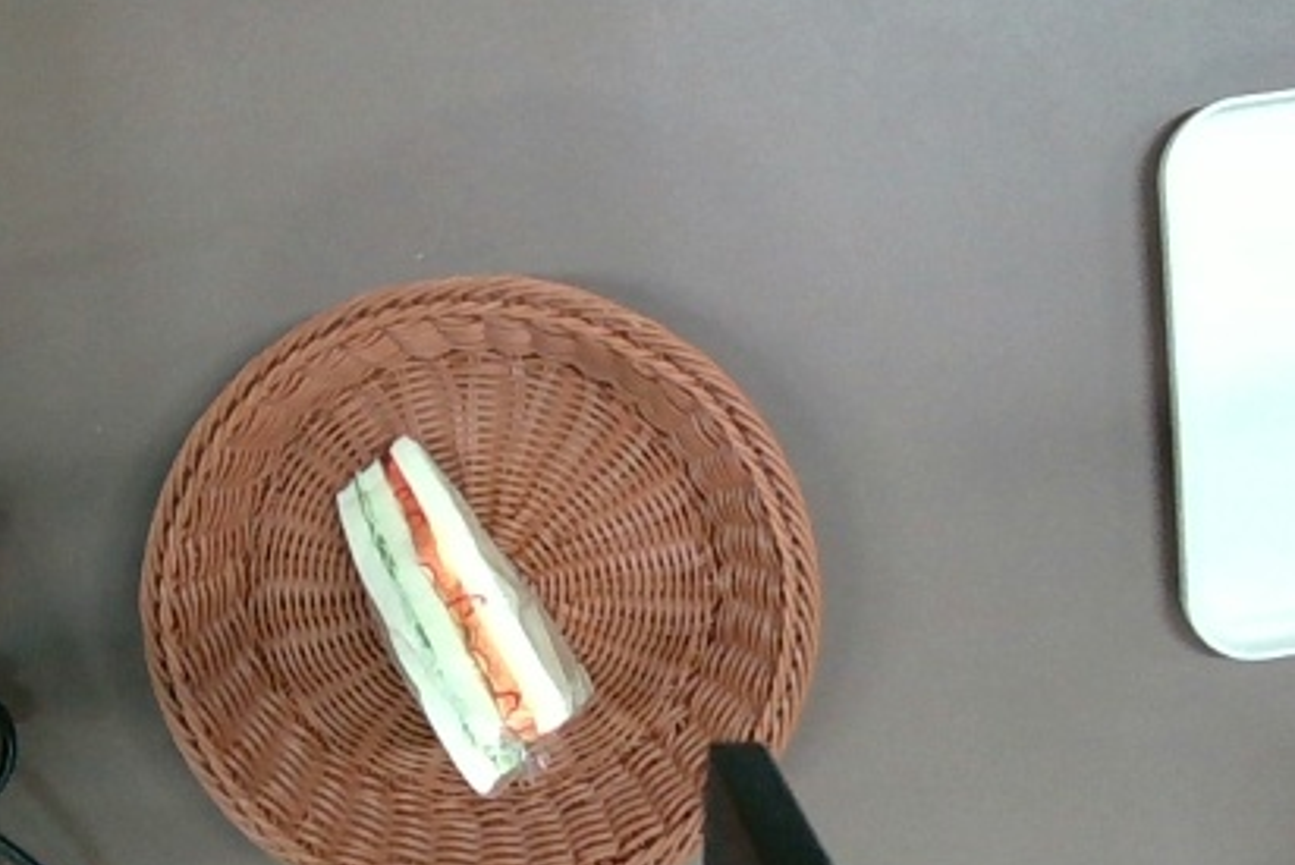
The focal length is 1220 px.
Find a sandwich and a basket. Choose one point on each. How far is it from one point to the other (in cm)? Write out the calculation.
Sandwich: at (454, 614), depth ≈ 49.0 cm
Basket: at (249, 536), depth ≈ 56.3 cm
Difference in the image plane ≈ 10.0 cm
Depth difference = 56.3 - 49.0 = 7.3 cm
Straight-line distance = sqrt(difference in the image plane^2 + depth difference^2) = sqrt(10.0^2 + 7.3^2) = 12.4 cm
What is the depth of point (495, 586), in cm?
49.0
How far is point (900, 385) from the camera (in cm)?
56.6
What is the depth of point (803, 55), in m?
0.544
